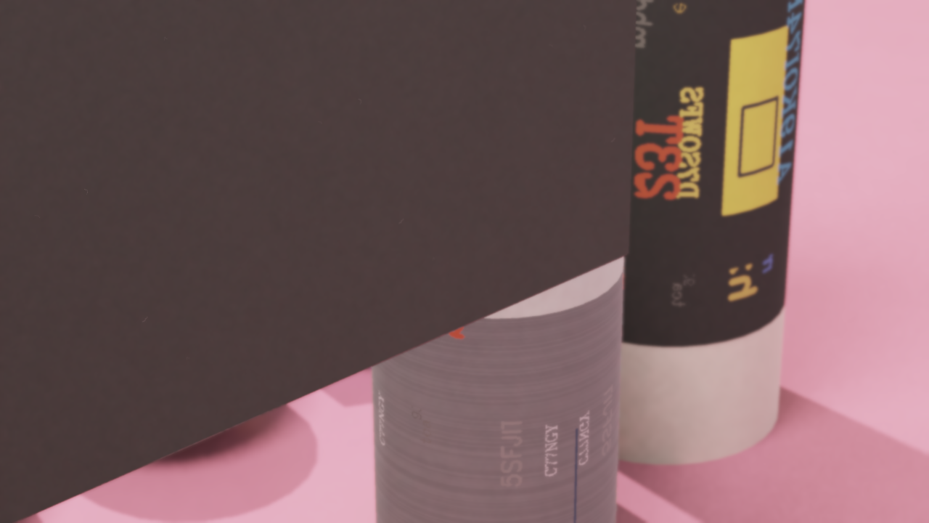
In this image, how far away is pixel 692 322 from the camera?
604mm

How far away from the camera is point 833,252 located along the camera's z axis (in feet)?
2.499

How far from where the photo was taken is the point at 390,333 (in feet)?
1.272

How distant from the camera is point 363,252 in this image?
0.376 m

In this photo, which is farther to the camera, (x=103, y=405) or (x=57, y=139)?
(x=103, y=405)

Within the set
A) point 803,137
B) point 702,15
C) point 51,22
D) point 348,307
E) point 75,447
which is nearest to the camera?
point 51,22

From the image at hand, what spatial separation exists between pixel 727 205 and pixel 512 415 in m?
0.147

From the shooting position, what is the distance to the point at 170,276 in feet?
1.133

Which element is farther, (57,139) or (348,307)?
(348,307)

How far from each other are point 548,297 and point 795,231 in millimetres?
338

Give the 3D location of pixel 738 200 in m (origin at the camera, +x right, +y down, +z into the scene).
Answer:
(0.079, -0.017, 0.592)

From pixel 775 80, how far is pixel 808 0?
46.4cm

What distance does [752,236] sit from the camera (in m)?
0.600

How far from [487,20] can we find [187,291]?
0.254 feet

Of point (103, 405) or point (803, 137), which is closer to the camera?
point (103, 405)

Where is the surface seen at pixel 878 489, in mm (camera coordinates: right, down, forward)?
(123, 68, 611)

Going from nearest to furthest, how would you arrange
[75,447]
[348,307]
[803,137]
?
[75,447]
[348,307]
[803,137]

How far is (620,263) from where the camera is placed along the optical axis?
47.7 centimetres

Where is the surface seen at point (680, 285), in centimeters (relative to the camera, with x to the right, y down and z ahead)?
(6.3, 0.7, 59.9)

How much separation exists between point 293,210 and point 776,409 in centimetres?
31.7

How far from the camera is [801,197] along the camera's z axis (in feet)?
2.649

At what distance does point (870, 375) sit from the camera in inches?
26.57

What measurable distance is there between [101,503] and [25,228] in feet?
0.974
